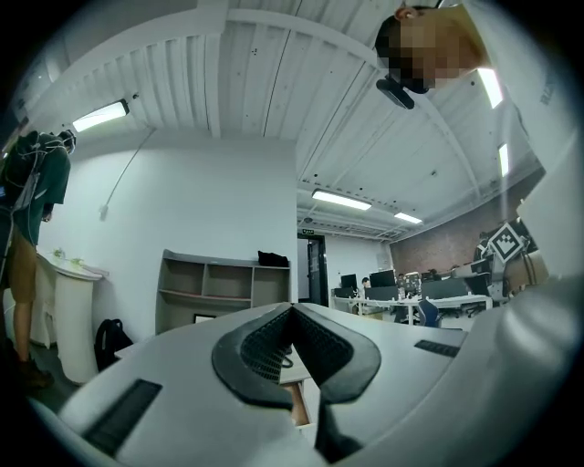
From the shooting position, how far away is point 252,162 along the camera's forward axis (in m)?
1.308

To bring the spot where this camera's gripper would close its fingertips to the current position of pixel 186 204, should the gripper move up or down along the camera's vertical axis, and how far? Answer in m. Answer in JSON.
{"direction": "up", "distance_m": 0.289}

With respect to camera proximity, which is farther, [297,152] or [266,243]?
[297,152]

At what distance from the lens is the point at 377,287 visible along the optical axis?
223.3 centimetres

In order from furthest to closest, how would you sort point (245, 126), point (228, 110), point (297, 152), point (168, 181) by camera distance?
point (297, 152) > point (245, 126) > point (228, 110) > point (168, 181)

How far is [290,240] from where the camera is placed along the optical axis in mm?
1141

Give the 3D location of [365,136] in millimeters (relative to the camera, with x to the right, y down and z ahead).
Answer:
(985, -1270, 1444)

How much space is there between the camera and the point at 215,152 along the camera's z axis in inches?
48.23

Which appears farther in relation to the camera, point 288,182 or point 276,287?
point 288,182

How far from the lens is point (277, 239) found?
1111 mm

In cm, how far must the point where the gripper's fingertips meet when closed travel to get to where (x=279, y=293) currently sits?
94.8

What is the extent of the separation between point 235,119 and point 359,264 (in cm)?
489.9

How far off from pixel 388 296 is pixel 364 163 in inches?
89.39

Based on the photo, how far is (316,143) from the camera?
64.33 inches

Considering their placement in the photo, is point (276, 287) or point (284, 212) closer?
point (276, 287)

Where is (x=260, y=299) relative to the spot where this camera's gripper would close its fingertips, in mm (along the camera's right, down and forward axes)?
(-219, 422, 803)

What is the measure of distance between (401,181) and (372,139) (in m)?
1.296

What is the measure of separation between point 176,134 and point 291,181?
1.559 m

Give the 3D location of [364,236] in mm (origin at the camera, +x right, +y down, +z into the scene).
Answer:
(2532, 120, 4339)

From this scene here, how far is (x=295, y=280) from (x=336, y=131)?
177.3cm

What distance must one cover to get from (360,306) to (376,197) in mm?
2405

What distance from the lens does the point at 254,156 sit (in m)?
1.347

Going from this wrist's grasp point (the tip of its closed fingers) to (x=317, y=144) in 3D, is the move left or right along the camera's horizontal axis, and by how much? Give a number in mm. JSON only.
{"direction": "right", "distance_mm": 356}

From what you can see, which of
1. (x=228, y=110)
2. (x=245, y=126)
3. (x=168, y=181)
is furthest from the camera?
(x=245, y=126)

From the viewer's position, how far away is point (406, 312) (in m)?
1.948

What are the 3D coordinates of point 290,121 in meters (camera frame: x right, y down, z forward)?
(0.007, -1.313, 1.355)

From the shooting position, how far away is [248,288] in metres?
0.913
